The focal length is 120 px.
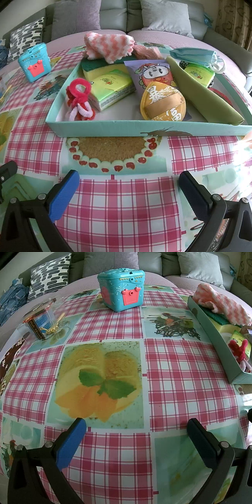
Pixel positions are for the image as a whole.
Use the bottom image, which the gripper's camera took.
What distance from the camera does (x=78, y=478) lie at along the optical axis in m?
0.077

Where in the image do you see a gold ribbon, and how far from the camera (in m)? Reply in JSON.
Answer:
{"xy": [52, 329], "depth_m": 0.205}

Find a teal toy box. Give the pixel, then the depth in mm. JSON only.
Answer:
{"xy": [123, 295], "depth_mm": 184}

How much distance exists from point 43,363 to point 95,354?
0.299ft

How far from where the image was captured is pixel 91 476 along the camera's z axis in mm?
79

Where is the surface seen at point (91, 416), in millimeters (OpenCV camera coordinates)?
(-35, 38, 112)

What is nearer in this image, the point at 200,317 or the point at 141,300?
the point at 200,317

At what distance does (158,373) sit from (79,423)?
97 mm

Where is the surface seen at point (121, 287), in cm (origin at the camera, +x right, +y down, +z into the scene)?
(-1.3, -16.2, 16.8)

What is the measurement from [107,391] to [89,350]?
7.0cm

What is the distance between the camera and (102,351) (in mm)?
155

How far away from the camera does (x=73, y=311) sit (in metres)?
0.252

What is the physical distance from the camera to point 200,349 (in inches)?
5.84

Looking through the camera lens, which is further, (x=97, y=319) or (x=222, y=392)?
(x=97, y=319)

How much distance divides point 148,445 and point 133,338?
0.139m

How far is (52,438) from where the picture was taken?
3.94 inches

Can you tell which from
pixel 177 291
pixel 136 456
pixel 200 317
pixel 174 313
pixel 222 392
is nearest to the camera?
pixel 136 456

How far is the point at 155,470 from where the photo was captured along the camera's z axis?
79 mm

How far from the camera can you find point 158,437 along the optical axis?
0.315 feet
